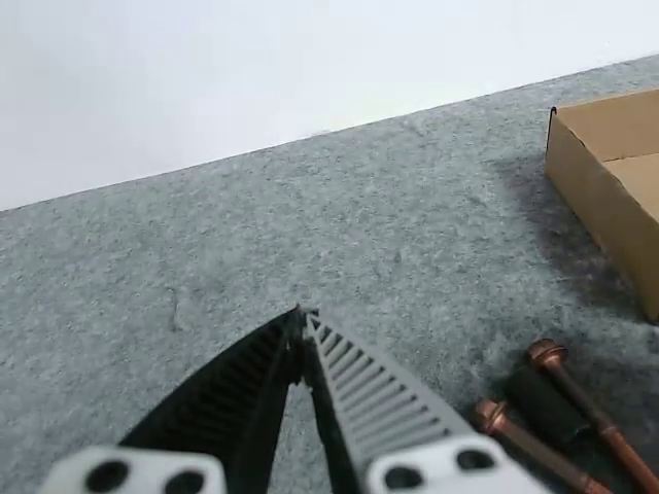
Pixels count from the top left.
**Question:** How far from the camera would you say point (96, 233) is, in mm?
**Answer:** 387 millimetres

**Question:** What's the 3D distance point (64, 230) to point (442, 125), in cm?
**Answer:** 34 centimetres

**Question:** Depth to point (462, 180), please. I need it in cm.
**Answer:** 35 centimetres

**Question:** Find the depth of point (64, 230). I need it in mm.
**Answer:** 402 millimetres

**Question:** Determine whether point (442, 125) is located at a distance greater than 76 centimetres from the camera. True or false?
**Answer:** false

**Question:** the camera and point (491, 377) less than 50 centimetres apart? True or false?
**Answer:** true

